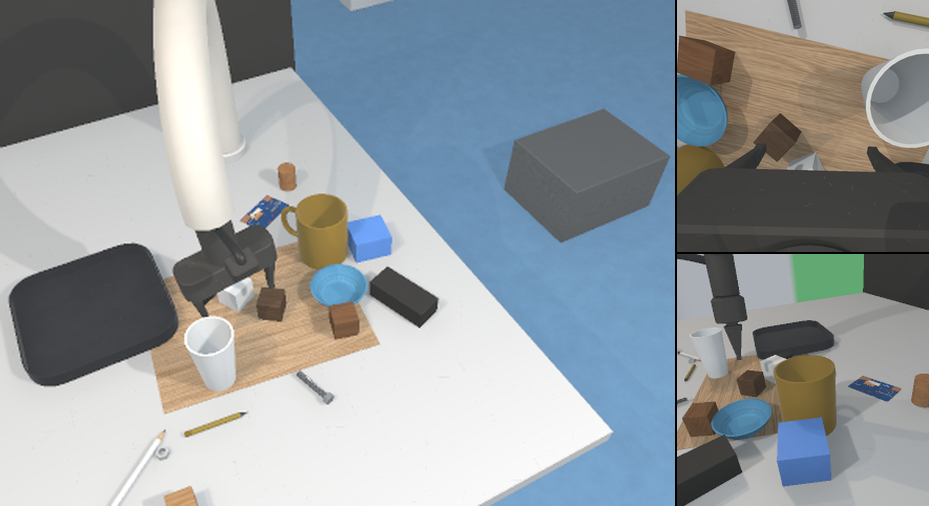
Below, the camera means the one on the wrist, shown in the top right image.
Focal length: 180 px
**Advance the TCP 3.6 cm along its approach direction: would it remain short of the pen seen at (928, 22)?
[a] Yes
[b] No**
a

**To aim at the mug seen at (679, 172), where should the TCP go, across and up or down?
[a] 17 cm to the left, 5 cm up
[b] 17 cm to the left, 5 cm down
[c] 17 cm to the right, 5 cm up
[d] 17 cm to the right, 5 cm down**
b

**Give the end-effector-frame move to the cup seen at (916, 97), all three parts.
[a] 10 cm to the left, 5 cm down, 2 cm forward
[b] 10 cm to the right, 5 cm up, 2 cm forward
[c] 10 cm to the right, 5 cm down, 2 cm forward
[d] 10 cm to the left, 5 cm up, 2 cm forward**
b

